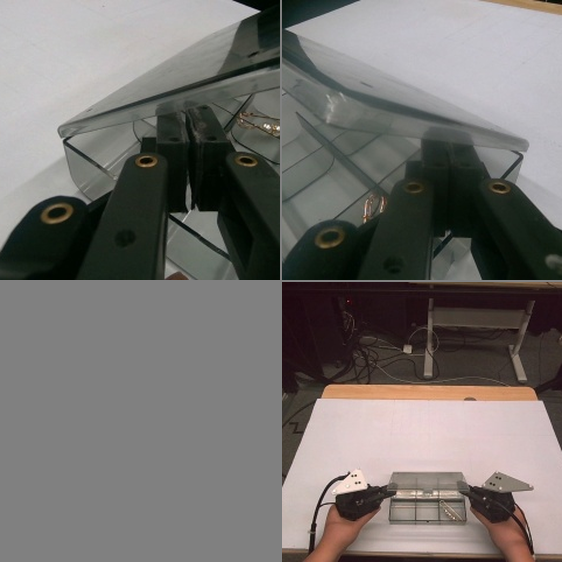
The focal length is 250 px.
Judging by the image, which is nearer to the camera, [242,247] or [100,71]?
[242,247]

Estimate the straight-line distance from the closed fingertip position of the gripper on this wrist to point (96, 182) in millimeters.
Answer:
67

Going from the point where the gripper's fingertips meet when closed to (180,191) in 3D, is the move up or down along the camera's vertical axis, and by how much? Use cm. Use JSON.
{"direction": "down", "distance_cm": 2.2}

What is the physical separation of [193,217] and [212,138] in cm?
9.6

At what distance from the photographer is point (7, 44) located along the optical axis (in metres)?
0.29

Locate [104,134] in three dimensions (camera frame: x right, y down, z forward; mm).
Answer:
(-28, -4, 210)

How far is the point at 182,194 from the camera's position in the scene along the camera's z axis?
85mm

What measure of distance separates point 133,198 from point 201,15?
16.71 inches

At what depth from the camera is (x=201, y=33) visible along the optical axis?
0.36 meters

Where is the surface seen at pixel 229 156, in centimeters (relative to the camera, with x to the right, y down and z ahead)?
(2.9, 0.5, 7.9)

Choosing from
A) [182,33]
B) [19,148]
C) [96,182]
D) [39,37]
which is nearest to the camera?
[96,182]

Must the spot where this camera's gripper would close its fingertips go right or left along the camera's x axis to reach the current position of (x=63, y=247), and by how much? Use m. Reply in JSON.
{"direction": "left", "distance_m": 0.033}

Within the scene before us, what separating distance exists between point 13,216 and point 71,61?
0.18 m

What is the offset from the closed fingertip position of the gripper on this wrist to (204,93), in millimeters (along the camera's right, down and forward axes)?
(4, -11, -24)

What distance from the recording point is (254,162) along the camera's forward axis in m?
0.08

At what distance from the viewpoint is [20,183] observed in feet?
0.57

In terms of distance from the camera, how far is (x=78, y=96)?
0.24 m

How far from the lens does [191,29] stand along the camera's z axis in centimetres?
37.0

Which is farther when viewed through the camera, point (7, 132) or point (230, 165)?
point (7, 132)

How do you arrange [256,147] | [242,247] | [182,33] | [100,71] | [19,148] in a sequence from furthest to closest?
[182,33], [100,71], [256,147], [19,148], [242,247]

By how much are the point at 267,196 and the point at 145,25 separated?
1.156 ft

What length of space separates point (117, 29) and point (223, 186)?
0.31m

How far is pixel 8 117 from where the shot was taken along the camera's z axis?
0.701 feet

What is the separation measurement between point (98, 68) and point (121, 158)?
0.405ft

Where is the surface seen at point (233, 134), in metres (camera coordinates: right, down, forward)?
(0.086, -0.005, 0.223)

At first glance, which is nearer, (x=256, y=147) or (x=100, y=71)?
(x=256, y=147)

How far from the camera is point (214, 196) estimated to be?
0.09 m
